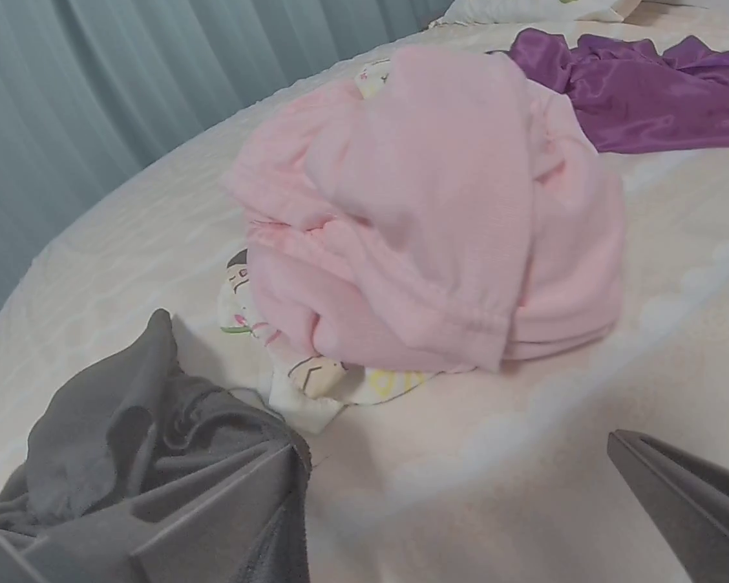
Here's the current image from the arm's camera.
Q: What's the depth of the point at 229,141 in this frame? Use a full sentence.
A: The depth of the point at 229,141 is 629 mm.
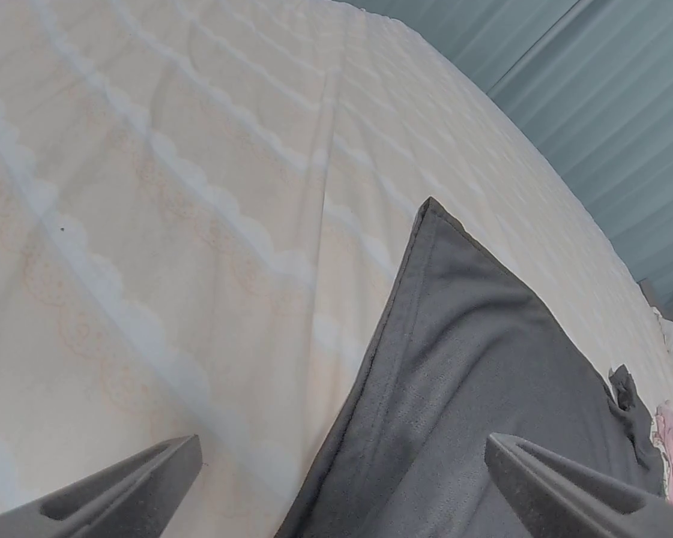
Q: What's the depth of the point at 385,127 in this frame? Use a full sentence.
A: The depth of the point at 385,127 is 330 mm.
